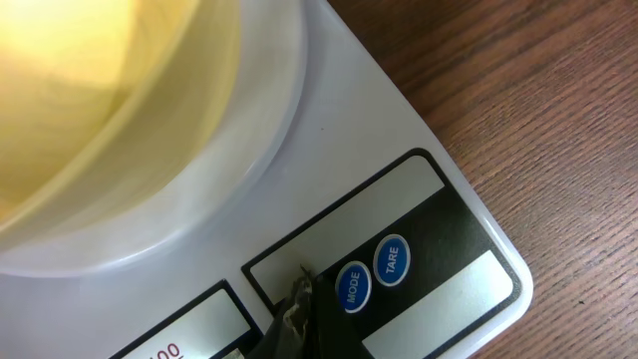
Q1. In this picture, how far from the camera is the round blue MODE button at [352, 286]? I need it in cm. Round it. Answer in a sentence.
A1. The z-distance from the camera to the round blue MODE button at [352, 286] is 10 cm.

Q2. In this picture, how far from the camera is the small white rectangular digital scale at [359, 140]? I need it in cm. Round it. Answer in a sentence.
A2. The z-distance from the camera to the small white rectangular digital scale at [359, 140] is 10 cm.

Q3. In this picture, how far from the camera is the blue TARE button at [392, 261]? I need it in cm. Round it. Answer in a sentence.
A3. The z-distance from the camera to the blue TARE button at [392, 261] is 10 cm.

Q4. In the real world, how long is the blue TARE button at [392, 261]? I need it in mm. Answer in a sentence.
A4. Tip to tip, the blue TARE button at [392, 261] measures about 16 mm.

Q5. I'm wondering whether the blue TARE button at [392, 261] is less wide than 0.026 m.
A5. Yes

